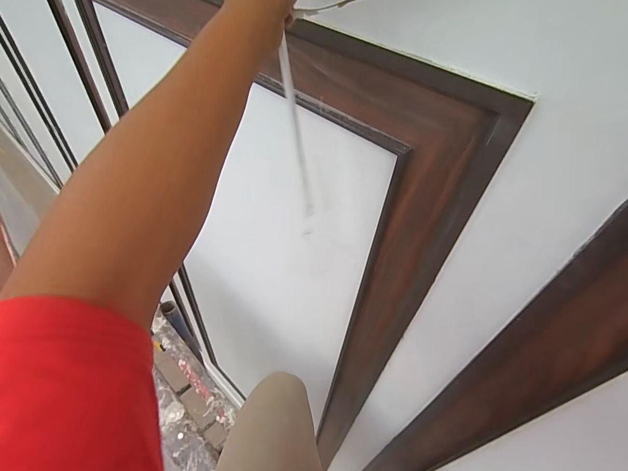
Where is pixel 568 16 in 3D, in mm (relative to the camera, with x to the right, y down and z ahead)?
(181, -156, 238)

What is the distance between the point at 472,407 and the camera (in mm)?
556

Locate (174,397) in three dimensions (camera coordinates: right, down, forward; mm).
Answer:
(-301, 351, 722)

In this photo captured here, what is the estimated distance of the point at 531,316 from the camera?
37.7 cm

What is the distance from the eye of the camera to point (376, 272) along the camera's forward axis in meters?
0.542

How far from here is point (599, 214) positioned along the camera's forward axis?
0.940 ft

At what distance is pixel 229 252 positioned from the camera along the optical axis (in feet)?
3.188

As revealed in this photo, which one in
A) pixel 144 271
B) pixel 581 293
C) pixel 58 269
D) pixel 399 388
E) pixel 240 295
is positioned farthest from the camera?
pixel 240 295

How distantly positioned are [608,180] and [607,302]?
12.3cm

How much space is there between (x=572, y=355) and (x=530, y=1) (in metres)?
0.353

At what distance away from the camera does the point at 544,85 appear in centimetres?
27.0

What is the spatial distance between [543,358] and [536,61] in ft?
1.088

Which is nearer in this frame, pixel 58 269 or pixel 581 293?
pixel 58 269

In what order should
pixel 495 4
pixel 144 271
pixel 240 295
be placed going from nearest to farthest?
pixel 144 271 < pixel 495 4 < pixel 240 295

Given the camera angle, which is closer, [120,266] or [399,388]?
[120,266]

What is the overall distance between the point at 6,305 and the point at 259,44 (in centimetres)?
23.5

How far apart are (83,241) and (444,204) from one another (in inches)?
13.67

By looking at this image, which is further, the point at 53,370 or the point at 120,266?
the point at 120,266

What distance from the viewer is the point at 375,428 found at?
0.851 m

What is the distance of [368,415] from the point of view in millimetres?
835

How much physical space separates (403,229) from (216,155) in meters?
0.282

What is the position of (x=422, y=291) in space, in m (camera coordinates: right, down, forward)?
(0.157, 0.082, 0.485)

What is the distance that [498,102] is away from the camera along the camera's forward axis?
0.289 meters
